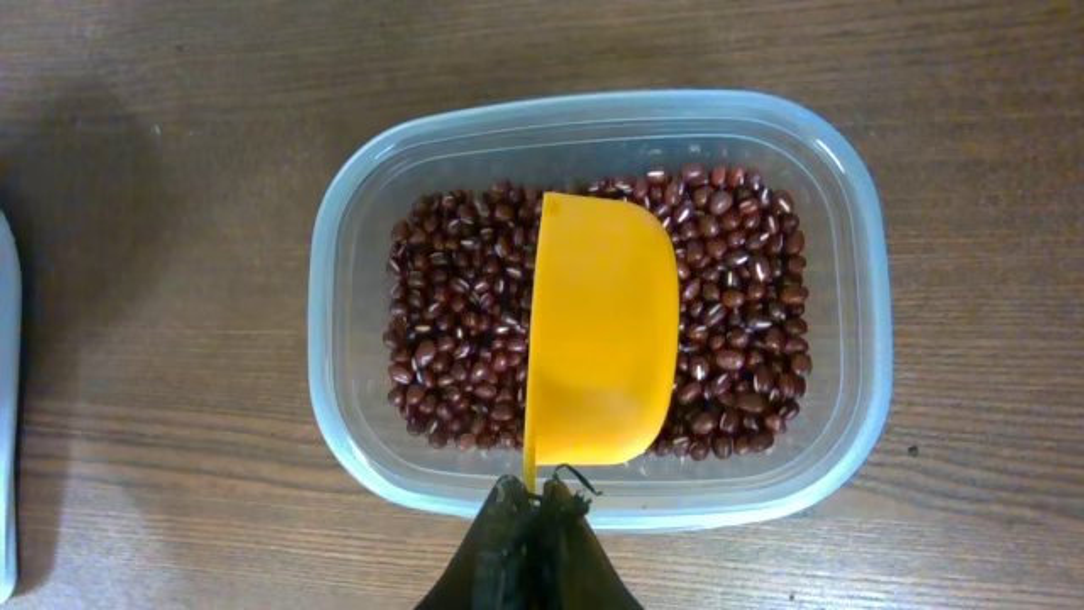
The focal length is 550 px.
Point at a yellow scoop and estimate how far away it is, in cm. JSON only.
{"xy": [603, 307], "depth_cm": 10.7}
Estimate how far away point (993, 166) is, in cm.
20.4
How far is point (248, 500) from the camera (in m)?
0.243
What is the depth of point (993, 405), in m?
0.197
